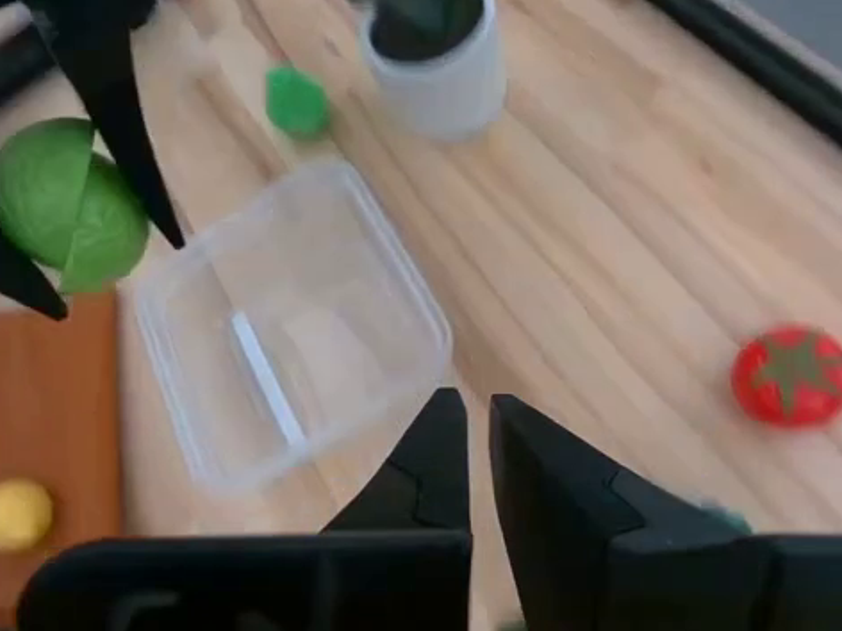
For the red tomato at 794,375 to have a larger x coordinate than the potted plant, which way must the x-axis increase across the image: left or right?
Right.
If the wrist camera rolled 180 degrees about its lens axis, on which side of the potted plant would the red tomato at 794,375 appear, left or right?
Left.
